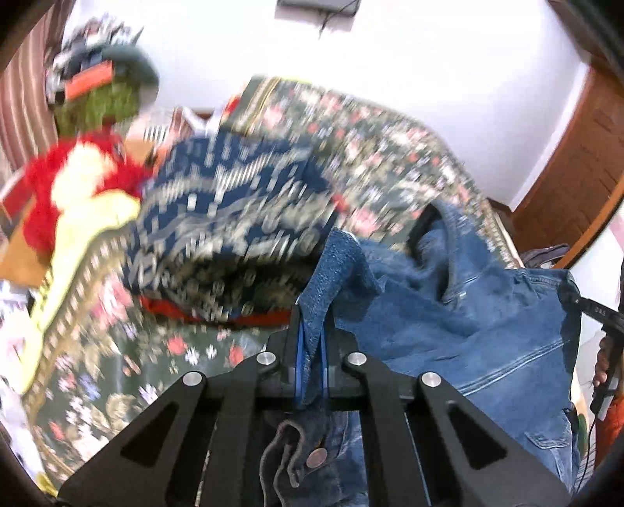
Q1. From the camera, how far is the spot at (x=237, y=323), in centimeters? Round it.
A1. Roughly 22 cm.

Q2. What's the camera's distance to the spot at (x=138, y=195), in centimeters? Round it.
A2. It's about 34 cm away.

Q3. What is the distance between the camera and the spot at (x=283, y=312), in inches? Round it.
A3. Close to 9 in.

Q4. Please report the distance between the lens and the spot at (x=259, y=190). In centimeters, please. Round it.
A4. Looks like 21 cm.

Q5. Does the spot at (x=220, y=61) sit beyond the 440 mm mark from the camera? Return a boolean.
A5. true

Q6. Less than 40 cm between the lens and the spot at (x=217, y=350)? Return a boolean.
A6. true

